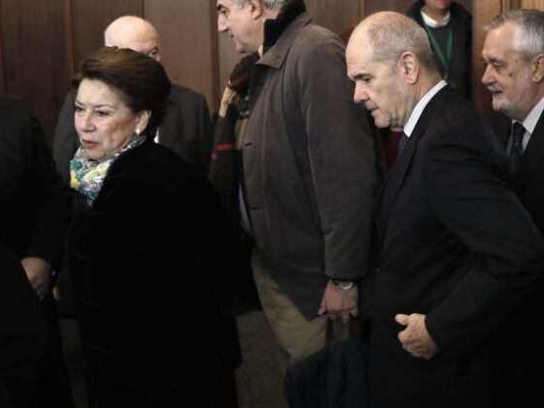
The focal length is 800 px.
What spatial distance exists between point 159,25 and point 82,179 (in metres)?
2.70

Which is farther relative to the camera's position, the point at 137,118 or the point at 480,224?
the point at 137,118

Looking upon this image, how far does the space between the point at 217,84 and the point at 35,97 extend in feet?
3.64

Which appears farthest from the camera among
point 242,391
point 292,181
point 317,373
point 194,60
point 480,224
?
point 194,60

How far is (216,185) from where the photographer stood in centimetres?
278

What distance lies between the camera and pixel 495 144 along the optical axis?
6.16 feet

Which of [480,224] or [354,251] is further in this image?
[354,251]

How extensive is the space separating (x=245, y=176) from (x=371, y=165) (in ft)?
1.45

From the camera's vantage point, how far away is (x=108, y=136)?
221 centimetres

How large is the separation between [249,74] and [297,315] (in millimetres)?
841

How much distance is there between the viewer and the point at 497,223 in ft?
5.82

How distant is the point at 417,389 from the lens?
6.53 feet

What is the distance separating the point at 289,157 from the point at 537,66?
2.64 feet

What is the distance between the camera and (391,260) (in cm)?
198

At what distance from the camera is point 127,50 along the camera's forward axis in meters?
2.28

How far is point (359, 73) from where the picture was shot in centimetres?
209

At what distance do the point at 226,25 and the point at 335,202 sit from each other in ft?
2.48

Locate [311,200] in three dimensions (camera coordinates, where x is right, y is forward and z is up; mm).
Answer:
(126, 2542, 12)

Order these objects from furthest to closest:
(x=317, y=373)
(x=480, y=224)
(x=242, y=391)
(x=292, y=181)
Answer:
(x=242, y=391) → (x=292, y=181) → (x=317, y=373) → (x=480, y=224)

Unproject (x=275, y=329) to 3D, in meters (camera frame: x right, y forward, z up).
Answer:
(0.01, 2.74, -0.43)

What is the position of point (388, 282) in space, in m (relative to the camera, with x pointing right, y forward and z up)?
(0.29, 2.01, -0.20)

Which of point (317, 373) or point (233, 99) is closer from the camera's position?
point (317, 373)

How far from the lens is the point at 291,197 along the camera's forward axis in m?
2.53
